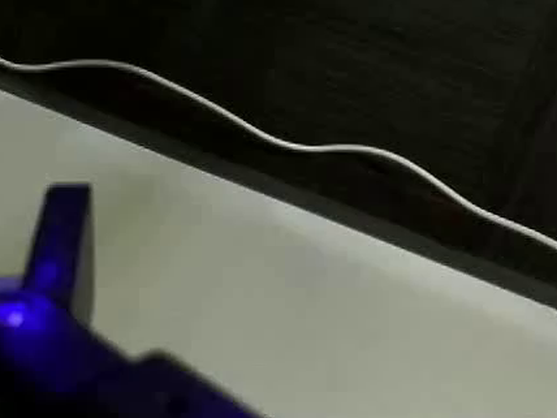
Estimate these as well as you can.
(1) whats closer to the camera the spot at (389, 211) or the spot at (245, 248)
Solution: The spot at (245, 248).
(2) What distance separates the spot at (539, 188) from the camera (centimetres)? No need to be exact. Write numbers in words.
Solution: One hundred twenty-nine centimetres.
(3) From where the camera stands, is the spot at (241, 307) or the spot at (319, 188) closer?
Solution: The spot at (241, 307).
